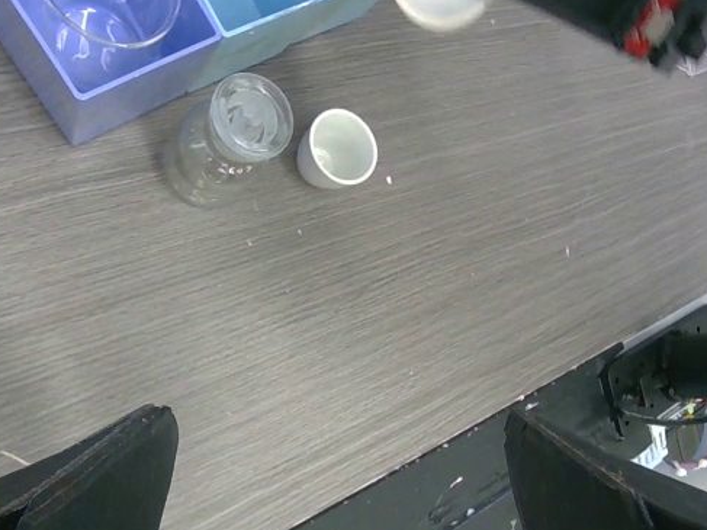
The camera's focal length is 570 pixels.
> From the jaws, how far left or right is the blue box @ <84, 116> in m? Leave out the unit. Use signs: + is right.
-0.116
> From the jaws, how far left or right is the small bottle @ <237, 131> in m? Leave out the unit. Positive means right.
-0.045
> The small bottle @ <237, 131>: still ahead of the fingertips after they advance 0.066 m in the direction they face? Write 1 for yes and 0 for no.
1
